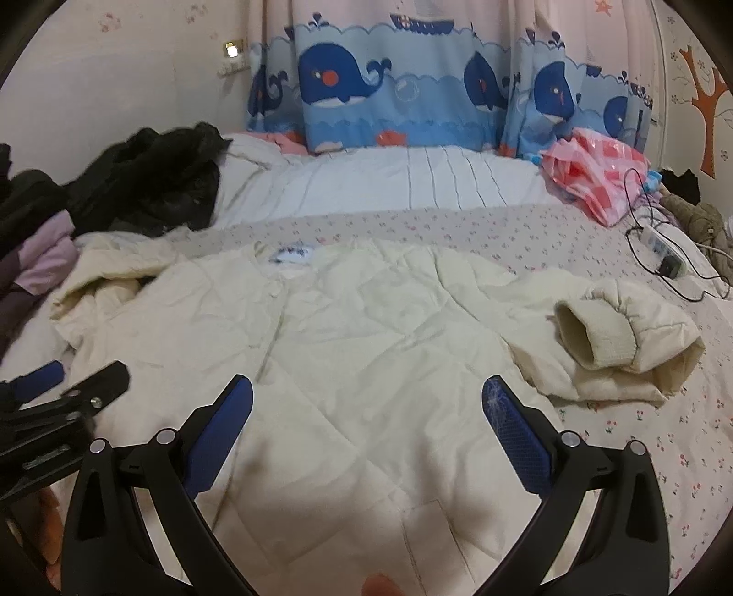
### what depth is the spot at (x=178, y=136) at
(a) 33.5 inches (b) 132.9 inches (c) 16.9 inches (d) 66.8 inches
(c)

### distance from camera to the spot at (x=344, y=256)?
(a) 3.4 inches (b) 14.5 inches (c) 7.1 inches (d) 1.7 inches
(b)

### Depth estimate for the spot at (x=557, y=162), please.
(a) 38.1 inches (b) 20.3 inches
(b)

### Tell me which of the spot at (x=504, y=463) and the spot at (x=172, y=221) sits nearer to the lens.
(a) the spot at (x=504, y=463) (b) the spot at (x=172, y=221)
(a)

